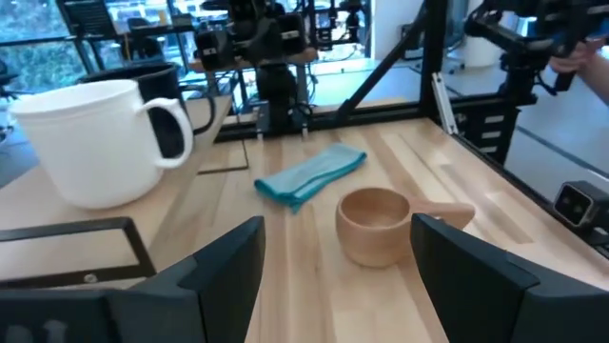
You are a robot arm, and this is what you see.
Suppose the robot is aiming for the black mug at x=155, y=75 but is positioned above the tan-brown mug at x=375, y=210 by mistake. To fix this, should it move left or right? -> left
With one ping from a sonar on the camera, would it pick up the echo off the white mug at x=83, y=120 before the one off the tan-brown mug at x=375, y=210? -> yes
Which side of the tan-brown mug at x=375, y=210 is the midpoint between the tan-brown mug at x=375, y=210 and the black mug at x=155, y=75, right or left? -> left
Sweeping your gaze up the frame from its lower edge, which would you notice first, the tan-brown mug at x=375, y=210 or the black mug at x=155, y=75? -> the tan-brown mug
